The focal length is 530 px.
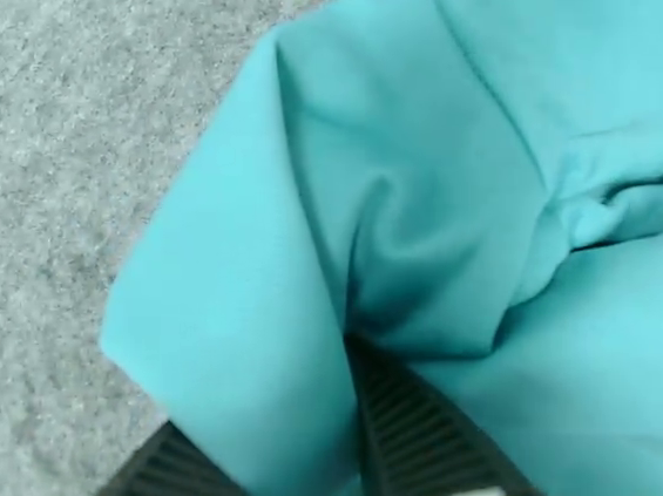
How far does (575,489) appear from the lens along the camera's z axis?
11.6 cm

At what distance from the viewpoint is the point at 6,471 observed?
17.8cm

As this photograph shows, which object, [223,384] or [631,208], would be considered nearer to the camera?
[223,384]

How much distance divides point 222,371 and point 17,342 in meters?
0.131

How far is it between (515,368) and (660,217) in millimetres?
50

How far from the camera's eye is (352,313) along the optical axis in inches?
5.09

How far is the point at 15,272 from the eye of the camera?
0.198 meters

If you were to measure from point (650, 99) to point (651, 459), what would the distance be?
84 mm

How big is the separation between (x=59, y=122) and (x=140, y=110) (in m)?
0.036

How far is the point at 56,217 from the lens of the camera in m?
0.198

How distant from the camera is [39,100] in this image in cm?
21.6

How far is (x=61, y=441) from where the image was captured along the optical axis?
0.175m

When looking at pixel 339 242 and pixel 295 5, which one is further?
pixel 295 5

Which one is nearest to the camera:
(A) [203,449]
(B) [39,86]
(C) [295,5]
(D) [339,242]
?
(A) [203,449]

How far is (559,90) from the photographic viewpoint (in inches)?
5.18

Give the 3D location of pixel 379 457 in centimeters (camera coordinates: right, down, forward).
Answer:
(0.8, 3.6, 9.0)

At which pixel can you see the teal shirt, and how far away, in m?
(442, 189), 0.130 m

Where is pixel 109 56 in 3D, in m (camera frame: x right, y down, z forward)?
(-0.086, -0.074, 0.210)
